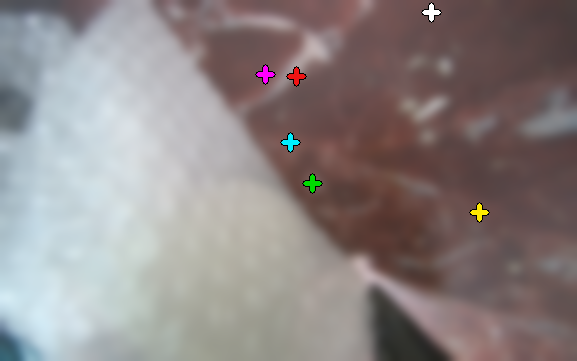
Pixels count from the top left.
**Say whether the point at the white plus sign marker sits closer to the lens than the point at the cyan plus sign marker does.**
Yep

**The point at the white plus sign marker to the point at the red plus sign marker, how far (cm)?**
Around 5.6 cm

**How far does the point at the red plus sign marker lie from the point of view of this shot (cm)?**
Around 10.1 cm

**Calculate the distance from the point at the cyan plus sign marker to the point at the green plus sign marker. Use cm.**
Around 2.4 cm

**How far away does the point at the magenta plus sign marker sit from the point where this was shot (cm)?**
Around 10.7 cm

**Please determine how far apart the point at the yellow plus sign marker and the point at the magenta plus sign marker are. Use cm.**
Around 11.3 cm

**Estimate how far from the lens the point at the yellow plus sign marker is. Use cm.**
Around 8.4 cm

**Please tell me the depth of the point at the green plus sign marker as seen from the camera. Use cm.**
Around 11.0 cm

